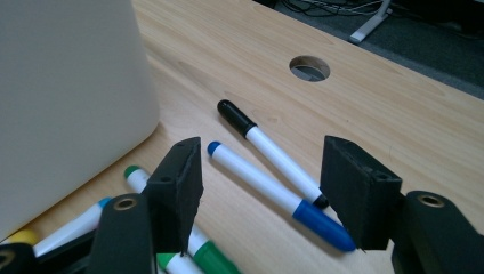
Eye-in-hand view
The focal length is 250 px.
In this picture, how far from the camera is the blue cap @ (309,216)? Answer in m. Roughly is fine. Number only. 0.18
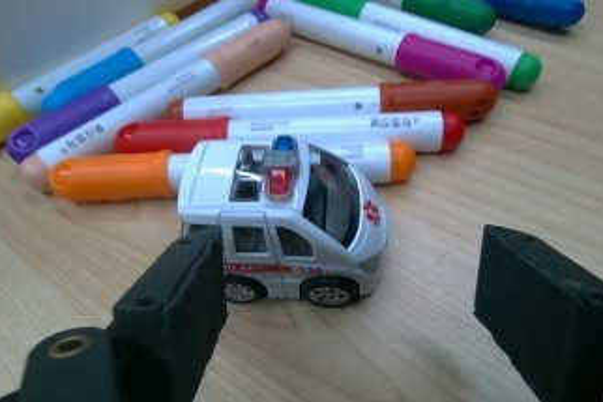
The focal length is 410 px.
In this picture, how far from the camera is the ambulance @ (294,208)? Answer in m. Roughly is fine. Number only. 0.11
